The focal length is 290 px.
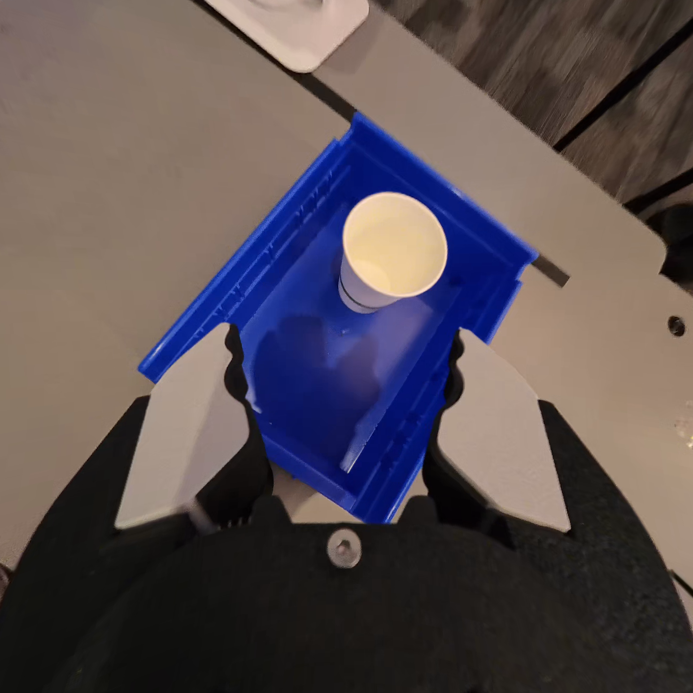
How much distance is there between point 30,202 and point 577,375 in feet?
2.161

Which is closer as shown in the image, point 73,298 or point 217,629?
point 217,629

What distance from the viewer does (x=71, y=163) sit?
1.009 feet

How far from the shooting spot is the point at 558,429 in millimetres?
76

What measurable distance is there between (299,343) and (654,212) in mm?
2007

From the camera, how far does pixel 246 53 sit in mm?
359

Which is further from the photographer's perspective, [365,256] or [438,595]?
[365,256]

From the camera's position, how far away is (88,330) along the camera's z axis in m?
0.291

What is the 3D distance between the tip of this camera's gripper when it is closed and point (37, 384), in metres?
0.326

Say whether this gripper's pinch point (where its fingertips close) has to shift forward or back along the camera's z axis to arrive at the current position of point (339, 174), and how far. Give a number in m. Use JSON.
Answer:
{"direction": "forward", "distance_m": 0.156}

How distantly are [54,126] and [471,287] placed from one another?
487mm

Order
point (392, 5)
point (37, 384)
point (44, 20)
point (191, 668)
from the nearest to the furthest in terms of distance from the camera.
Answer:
1. point (191, 668)
2. point (37, 384)
3. point (44, 20)
4. point (392, 5)

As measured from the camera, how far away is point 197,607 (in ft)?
0.138

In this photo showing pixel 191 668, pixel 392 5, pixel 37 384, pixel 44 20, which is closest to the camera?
pixel 191 668

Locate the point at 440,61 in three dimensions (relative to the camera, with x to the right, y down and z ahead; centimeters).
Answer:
(13.3, -40.2, 41.1)

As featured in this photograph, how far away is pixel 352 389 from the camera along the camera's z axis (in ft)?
1.074

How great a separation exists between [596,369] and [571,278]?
12.8 centimetres

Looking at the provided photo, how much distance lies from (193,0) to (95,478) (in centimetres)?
55.8

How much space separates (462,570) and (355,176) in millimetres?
344

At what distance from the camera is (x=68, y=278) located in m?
0.294

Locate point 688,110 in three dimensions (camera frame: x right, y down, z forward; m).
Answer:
(1.825, -1.262, 1.553)

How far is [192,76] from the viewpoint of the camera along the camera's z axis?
34.3 centimetres

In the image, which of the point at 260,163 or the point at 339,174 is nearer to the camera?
the point at 339,174

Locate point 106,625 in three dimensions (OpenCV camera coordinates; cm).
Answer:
(-3.3, 3.9, 4.0)

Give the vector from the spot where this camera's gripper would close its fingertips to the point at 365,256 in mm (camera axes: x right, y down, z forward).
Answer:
(19, -78, 141)

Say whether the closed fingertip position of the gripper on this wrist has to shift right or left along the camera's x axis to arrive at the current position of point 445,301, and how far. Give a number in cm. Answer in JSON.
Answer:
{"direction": "right", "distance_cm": 12.4}

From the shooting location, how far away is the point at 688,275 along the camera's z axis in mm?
1300
